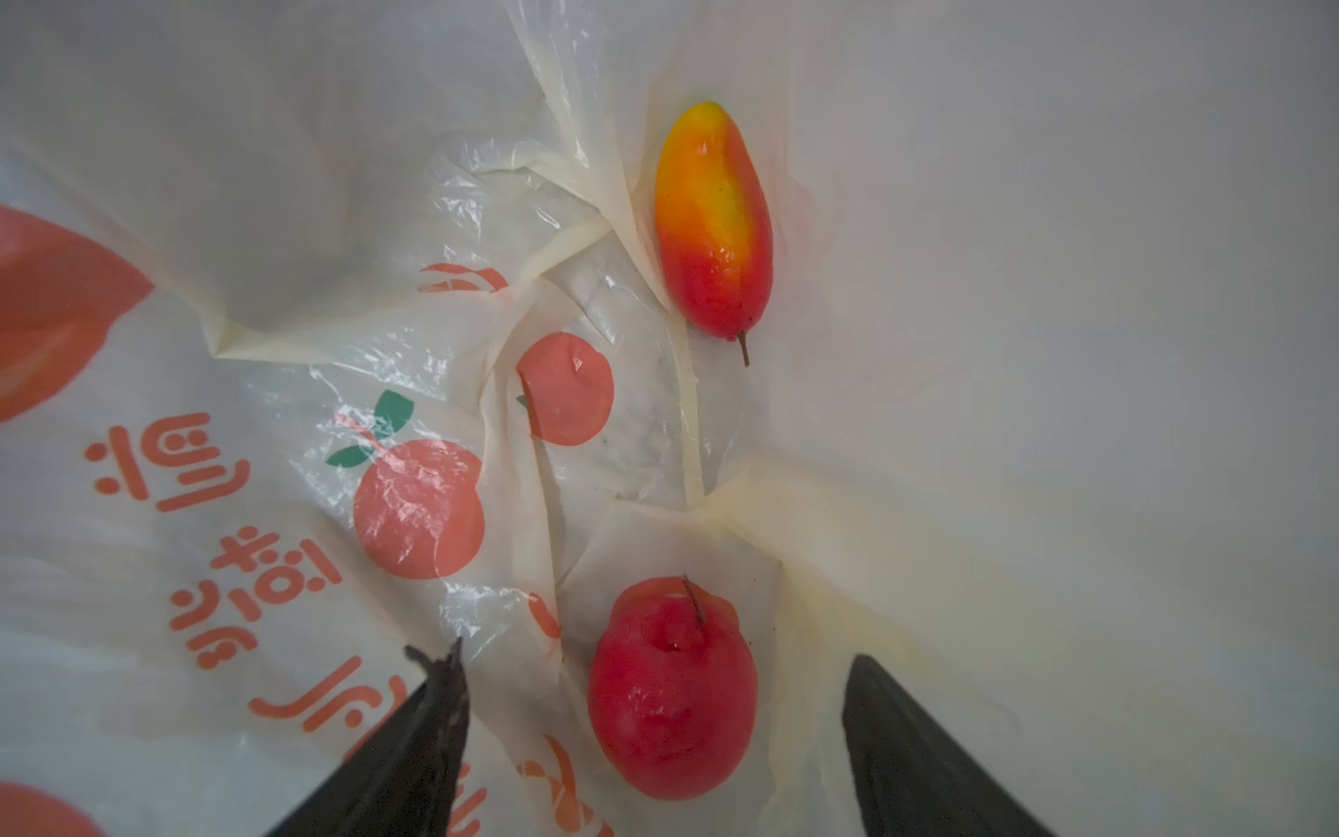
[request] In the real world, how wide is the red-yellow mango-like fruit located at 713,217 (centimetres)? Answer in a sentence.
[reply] Side to side, the width of the red-yellow mango-like fruit located at 713,217 is about 4.7 cm.
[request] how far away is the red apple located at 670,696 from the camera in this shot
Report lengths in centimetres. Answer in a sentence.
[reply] The camera is separated from the red apple located at 670,696 by 16.4 cm.
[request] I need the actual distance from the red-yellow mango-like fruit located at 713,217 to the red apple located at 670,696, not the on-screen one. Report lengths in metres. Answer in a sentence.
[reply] The distance from the red-yellow mango-like fruit located at 713,217 to the red apple located at 670,696 is 0.167 m.
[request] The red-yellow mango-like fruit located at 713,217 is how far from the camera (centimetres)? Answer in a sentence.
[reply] The red-yellow mango-like fruit located at 713,217 sits 18.6 cm from the camera.
